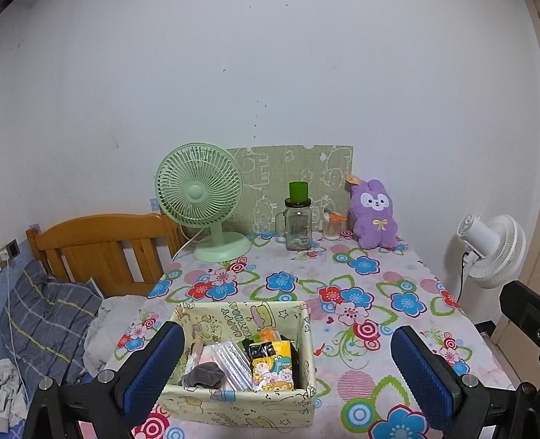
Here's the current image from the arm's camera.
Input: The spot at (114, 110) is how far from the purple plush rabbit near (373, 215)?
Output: 929 mm
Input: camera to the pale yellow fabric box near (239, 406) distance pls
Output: 208 mm
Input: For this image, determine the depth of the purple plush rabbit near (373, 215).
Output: 675 mm
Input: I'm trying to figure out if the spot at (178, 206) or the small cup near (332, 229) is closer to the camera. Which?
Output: The spot at (178, 206)
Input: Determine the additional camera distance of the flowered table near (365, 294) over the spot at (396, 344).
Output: 395 mm
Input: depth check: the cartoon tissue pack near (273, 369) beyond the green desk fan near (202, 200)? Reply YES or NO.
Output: NO
